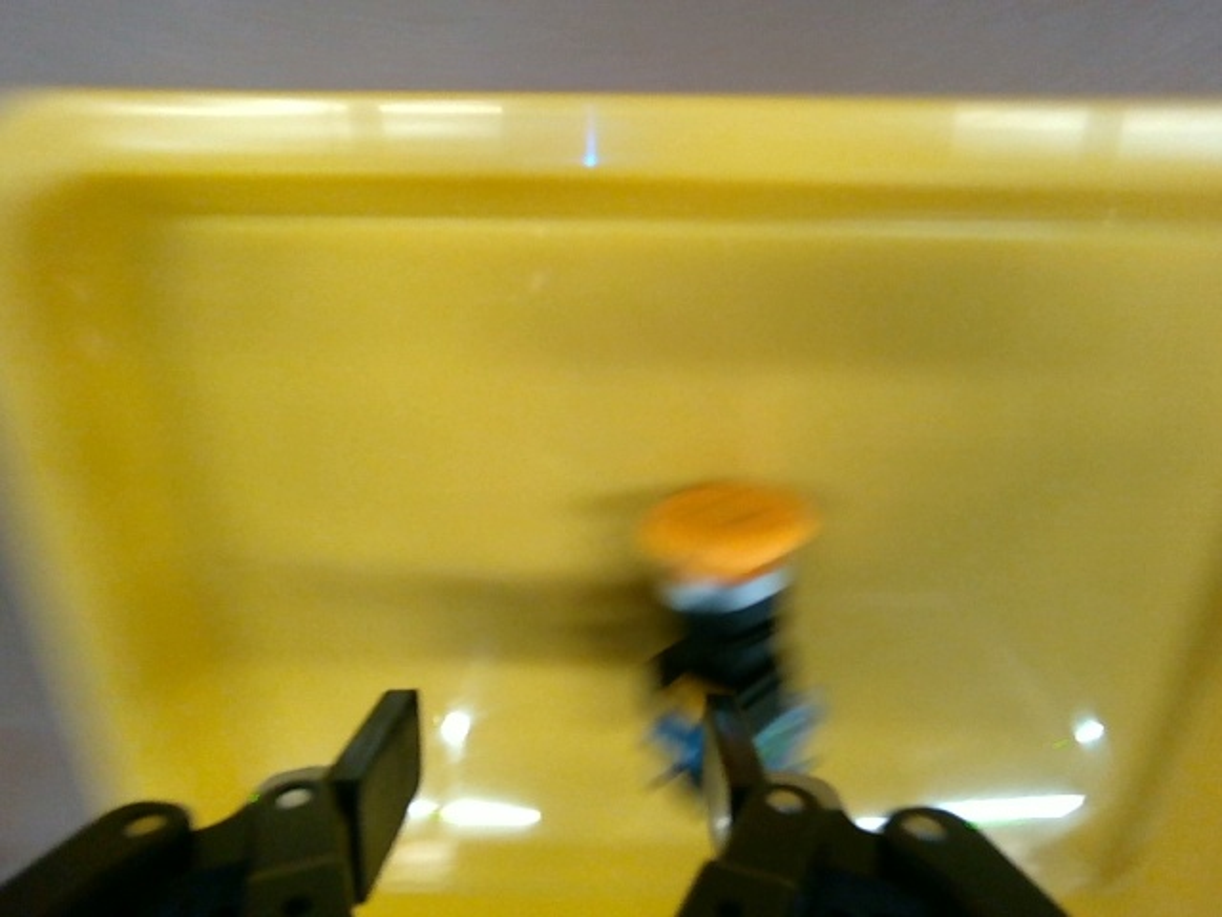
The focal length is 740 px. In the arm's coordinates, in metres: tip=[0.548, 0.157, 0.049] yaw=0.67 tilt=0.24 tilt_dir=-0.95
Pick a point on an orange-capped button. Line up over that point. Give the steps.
Orange-capped button: at (726, 575)
Going straight down, the gripper lands at: (578, 603)
Gap right in the image ≈ 0.038 m
Gap up in the image ≈ 0.022 m
Image right, in the arm's axes = (cos(yaw), sin(yaw)) = (cos(0.67), sin(0.67)) = (0.784, 0.621)
Image up, in the arm's axes = (-sin(yaw), cos(yaw)) = (-0.621, 0.784)
Move = gap right × image right + gap up × image up = 0.038 × (0.784, 0.621) + 0.022 × (-0.621, 0.784) = (0.016, 0.041) m
New position = tip + move = (0.548, 0.157) + (0.016, 0.041) = (0.564, 0.198) m
Length of the move = √(0.016² + 0.041²) = 0.044 m
Lined up before the move (within 0.02 m)? 0.044 ≥ 0.02, so no
